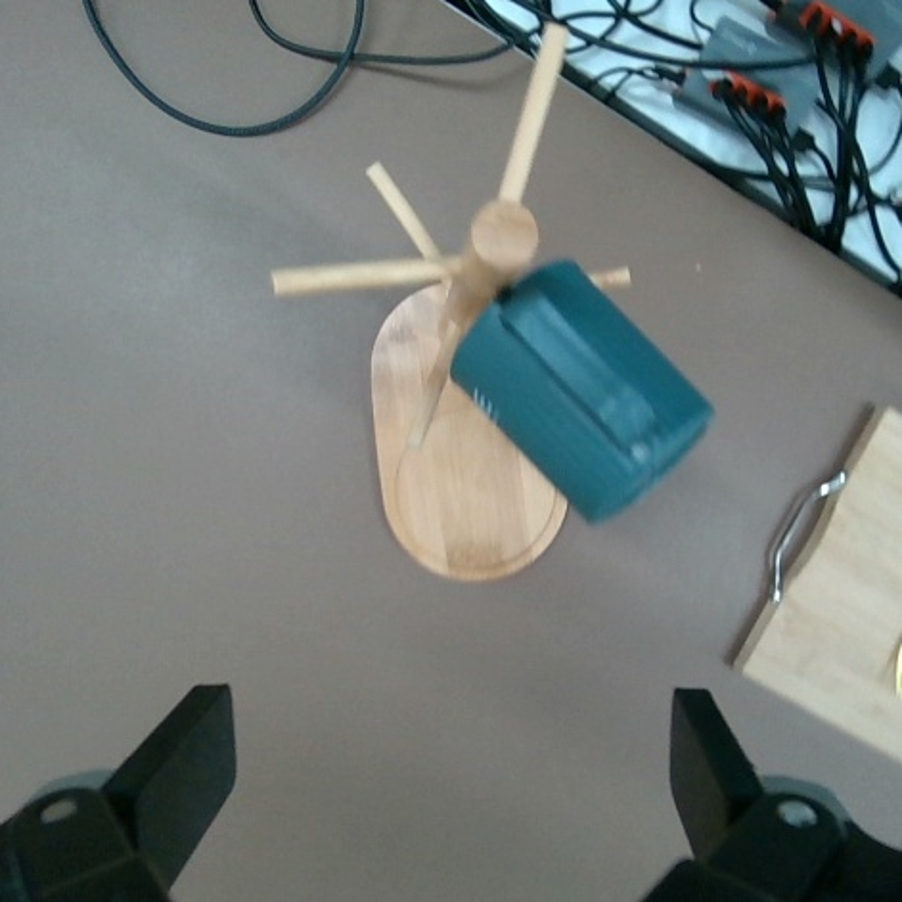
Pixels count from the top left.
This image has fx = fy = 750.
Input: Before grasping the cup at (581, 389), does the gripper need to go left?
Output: nope
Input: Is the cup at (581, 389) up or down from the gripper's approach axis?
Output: up
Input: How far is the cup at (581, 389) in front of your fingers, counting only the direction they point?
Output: 0.131 m
